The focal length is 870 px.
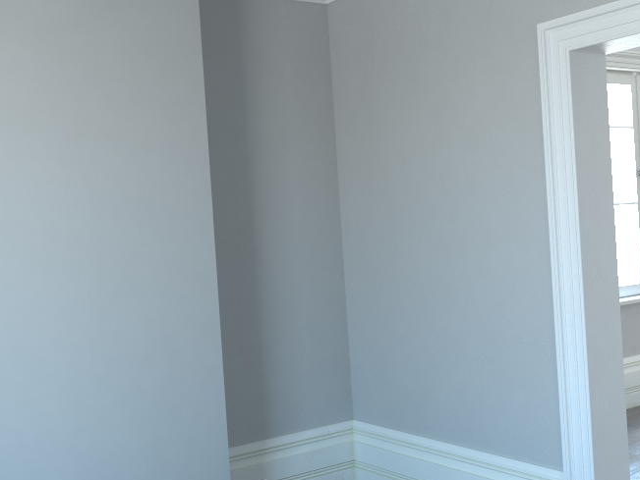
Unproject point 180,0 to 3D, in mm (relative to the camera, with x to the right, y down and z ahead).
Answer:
(-634, -1092, 4000)

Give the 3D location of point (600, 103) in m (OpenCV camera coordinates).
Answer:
(1.14, -0.56, 3.50)

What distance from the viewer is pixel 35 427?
361 centimetres

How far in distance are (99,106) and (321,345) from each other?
5.77 ft

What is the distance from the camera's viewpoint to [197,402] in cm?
400

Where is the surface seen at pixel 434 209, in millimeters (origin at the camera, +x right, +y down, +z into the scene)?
(546, -146, 4153)

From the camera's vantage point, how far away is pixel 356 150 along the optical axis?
4647mm

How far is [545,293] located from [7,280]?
7.19ft

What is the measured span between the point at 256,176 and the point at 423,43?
109 centimetres

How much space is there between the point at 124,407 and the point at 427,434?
1478 millimetres

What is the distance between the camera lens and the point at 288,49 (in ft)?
15.2

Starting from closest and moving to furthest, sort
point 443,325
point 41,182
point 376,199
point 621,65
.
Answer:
point 41,182 → point 443,325 → point 376,199 → point 621,65

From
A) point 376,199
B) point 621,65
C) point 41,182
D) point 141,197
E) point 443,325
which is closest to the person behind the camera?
point 41,182

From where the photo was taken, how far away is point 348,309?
4.80 m

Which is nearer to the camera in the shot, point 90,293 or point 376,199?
point 90,293

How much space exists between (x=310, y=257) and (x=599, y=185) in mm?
1716

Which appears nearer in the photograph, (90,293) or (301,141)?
(90,293)

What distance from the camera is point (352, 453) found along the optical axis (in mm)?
4761

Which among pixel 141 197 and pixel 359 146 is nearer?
pixel 141 197

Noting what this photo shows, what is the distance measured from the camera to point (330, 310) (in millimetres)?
4757

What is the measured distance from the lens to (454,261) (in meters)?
4.06

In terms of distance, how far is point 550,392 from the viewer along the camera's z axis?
361 cm

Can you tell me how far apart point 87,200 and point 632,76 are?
14.2 ft
